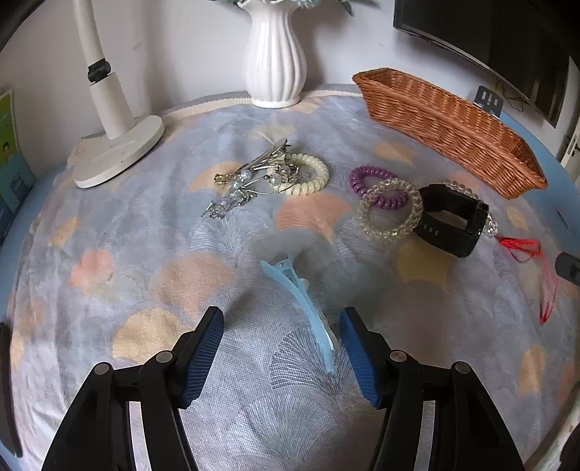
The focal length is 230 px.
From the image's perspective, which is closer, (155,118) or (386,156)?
(386,156)

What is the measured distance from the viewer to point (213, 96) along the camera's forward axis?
323mm

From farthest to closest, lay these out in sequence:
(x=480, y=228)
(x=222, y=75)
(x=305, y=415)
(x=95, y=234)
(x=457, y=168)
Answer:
(x=222, y=75) > (x=457, y=168) > (x=95, y=234) > (x=480, y=228) > (x=305, y=415)

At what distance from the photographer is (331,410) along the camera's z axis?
0.091 metres

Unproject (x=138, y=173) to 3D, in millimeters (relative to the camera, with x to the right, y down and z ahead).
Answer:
(-170, -73, 214)

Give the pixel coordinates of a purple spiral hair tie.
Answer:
(367,177)

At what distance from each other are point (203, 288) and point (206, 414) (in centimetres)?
7.6

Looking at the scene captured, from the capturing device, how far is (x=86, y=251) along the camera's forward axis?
0.487 feet

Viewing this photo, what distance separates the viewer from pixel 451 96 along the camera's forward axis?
0.274 metres

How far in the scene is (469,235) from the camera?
0.124 metres

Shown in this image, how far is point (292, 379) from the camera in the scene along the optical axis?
102 mm

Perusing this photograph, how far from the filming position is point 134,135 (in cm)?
24.7

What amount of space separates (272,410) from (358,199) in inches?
6.36

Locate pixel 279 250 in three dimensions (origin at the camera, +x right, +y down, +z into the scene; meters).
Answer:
(-0.007, 0.010, 0.151)

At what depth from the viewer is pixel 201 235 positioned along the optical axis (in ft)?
0.520

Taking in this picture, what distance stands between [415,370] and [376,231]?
11.2 cm

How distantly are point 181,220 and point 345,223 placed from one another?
126mm

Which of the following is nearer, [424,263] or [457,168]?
[424,263]
